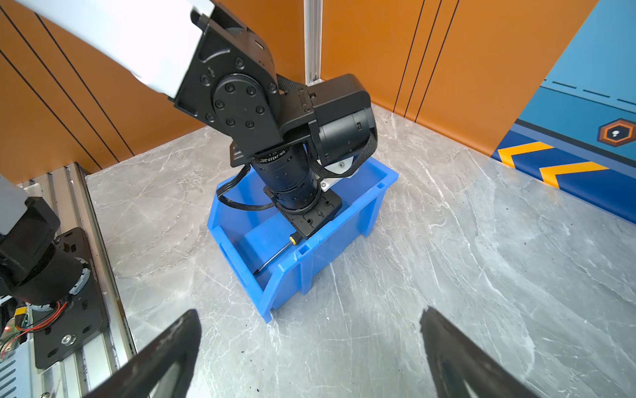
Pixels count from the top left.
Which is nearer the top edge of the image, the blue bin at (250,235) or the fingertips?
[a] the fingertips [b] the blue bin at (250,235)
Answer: b
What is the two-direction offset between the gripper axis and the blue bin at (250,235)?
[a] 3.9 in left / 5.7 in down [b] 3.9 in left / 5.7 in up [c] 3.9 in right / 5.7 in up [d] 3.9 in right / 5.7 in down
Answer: a
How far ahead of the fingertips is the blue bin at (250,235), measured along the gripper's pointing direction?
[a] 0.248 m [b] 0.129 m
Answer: a
